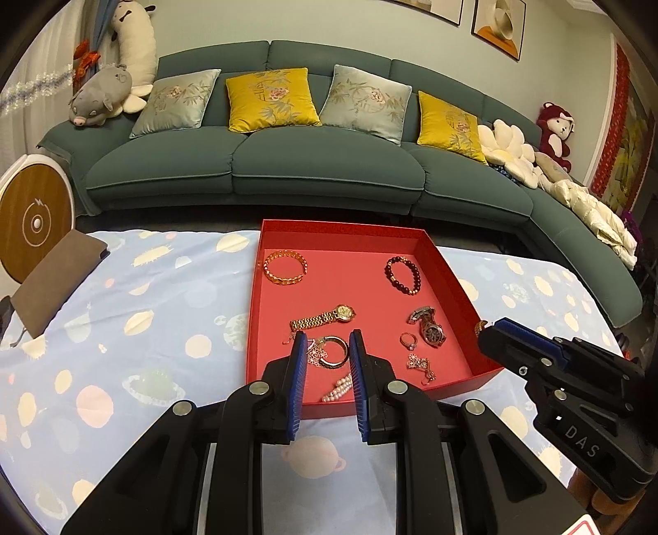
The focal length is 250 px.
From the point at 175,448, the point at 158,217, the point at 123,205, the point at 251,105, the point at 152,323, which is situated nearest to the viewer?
the point at 175,448

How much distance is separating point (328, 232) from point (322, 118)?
1.006 m

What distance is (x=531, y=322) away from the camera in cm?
32.0

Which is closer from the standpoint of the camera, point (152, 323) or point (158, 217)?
point (152, 323)

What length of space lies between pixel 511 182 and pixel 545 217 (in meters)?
0.264

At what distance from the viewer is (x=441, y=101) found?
1089 mm

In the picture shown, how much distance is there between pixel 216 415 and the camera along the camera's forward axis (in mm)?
68

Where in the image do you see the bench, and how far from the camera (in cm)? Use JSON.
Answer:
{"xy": [135, 329], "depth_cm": 22.0}

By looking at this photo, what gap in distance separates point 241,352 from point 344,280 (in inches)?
6.33

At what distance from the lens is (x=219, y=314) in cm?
26.3

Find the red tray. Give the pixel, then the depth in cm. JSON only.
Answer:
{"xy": [446, 284], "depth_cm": 30.9}

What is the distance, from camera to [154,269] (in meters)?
0.287

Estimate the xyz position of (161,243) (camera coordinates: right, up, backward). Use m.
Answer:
(-0.261, 0.052, -0.331)

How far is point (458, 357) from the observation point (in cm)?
26.1

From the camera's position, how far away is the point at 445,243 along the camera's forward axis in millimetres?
1181

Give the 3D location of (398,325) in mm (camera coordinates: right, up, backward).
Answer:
(80, -58, -289)

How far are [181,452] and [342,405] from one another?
0.468 feet

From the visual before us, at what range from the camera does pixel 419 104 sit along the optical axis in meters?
1.125

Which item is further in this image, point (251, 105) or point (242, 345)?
point (251, 105)
